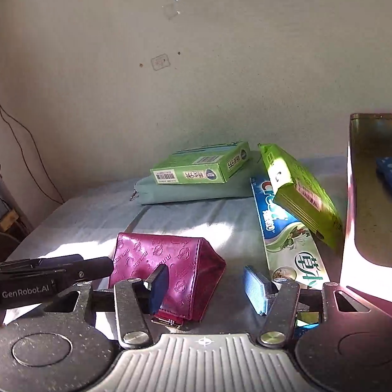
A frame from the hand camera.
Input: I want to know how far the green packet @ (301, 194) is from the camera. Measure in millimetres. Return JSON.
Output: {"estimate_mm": 153}
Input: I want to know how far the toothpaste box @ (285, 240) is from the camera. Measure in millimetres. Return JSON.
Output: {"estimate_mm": 158}
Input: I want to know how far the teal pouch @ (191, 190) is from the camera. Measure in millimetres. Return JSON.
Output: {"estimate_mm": 302}
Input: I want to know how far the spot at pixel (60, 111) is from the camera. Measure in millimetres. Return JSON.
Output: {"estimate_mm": 487}
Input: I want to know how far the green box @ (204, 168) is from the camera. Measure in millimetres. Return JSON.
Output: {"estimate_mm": 256}
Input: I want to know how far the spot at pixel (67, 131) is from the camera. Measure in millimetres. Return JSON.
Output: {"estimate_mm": 518}
